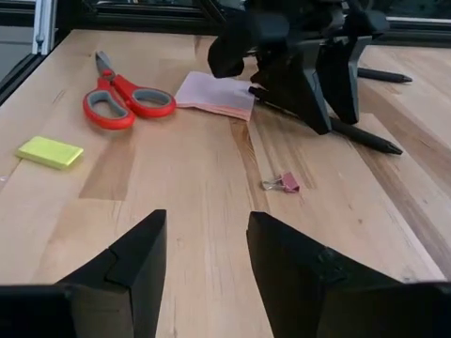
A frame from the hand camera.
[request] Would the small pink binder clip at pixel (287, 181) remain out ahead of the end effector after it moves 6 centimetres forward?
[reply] Yes.
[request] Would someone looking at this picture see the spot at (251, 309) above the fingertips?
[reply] No.
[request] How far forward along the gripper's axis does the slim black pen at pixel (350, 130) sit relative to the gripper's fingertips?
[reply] 16 centimetres.
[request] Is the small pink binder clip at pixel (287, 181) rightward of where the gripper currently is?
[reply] Yes.
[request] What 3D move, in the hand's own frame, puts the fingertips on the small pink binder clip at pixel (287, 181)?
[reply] 6 centimetres right, then 3 centimetres down, then 10 centimetres forward.
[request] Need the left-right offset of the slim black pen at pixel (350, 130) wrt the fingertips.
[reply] 14 centimetres right.
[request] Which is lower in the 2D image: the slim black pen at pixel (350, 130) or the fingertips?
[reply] The fingertips.
